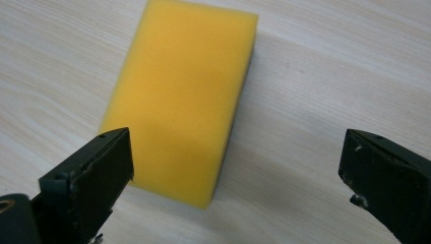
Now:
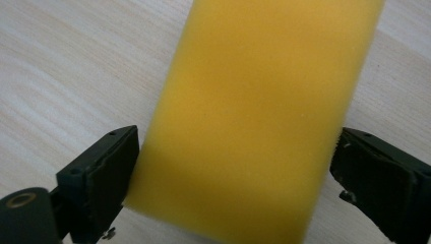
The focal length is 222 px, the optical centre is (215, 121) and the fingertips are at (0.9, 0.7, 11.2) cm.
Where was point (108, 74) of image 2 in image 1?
[92, 94]
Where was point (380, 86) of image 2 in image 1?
[292, 78]
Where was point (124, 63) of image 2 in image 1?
[103, 84]
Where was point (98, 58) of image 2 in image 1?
[85, 83]
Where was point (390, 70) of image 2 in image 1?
[298, 66]
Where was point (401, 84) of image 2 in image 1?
[307, 75]
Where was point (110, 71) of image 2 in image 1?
[93, 91]
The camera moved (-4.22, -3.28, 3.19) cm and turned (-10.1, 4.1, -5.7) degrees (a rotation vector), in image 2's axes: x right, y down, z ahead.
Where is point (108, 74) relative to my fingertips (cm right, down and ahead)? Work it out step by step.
Same point in image 1: (92, 94)
Lens distortion: small
With the camera's turn undone = (92, 94) rotated by (10.1, -4.1, 5.7) degrees = (70, 37)
Shift in x = 70 - 108 = -38 px
Pixels from centre = 70 - 215 = -145 px
Depth = (focal length · move right - pixels from centre · move ahead) / shift = (222 · (-4.22) - (-145) · 3.19) / (-38) = (-936.84 - (-462.55)) / (-38) = -474.29 / (-38) = 12.5 cm
Right of the camera = (x - centre x) · depth / focal length = (108 - 215) · 12.5 / 222 = -6.0 cm
Down from the camera = (y - centre y) · depth / focal length = (74 - 121) · 12.5 / 222 = -2.6 cm
Offset = (right, down, depth) - fingertips = (-6.0, -2.6, 12.5) - (0.9, 0.7, 11.2) = (-6.9, -3.3, 1.3) cm
Would closing now pinch that exact spot? no
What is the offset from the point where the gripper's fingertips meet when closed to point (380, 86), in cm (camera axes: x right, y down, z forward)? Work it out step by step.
Same point in image 1: (292, 78)
Lens distortion: small
With the camera's turn undone = (292, 78) rotated by (10.1, -4.1, 5.7) degrees = (284, 45)
Shift in x = 284 - 380 = -96 px
Pixels from centre = 284 - 215 = 69 px
Depth = (focal length · move right - pixels from centre · move ahead) / shift = (222 · (-4.22) - 69 · 3.19) / (-96) = (-936.84 - 220.11) / (-96) = -1156.95 / (-96) = 12.1 cm
Right of the camera = (x - centre x) · depth / focal length = (380 - 215) · 12.1 / 222 = 9.0 cm
Down from the camera = (y - centre y) · depth / focal length = (86 - 121) · 12.1 / 222 = -1.9 cm
Offset = (right, down, depth) - fingertips = (9.0, -1.9, 12.1) - (0.9, 0.7, 11.2) = (8.1, -2.6, 0.9) cm
Would closing now pinch that exact spot? no
